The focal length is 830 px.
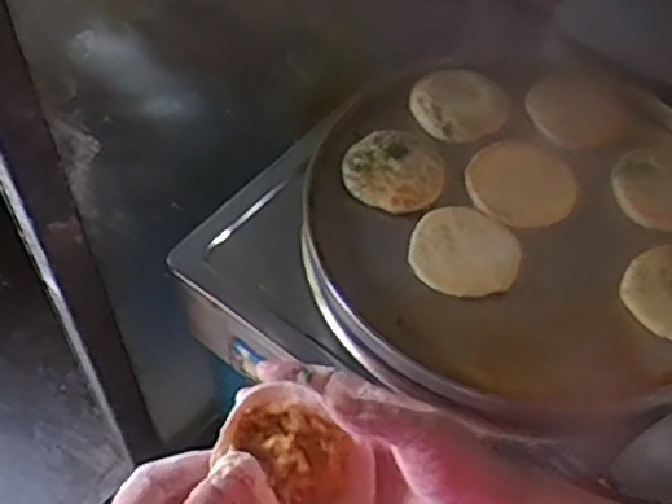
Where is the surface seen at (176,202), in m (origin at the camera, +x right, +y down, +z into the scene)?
(-0.200, -0.062, 1.047)

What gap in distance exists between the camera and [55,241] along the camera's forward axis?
86.7 cm

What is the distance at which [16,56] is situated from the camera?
2.354ft

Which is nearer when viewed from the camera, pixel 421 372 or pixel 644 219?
pixel 421 372

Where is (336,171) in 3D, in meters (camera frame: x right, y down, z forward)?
(0.000, -0.098, 1.013)

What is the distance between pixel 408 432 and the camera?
1.445 ft

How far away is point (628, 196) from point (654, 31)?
0.316 m

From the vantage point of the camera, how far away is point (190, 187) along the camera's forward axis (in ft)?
3.565

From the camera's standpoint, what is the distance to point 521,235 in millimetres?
981

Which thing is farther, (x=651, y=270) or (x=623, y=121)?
(x=623, y=121)

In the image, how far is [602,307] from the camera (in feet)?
3.019

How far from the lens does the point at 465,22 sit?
1.485 metres

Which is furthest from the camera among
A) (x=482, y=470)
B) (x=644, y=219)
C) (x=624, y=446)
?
(x=644, y=219)

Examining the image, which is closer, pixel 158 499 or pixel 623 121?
pixel 158 499

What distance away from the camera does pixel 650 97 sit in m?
1.074

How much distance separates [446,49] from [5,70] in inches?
40.93

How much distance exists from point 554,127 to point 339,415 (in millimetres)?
736

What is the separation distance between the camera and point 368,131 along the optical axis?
1050mm

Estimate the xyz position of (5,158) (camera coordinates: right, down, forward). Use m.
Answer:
(-0.306, -0.086, 0.775)

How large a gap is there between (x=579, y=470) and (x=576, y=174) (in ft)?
1.229

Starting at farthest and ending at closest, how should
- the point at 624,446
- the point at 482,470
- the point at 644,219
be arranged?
the point at 644,219
the point at 624,446
the point at 482,470

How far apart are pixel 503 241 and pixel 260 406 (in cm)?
55.9

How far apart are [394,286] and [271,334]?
0.480 ft
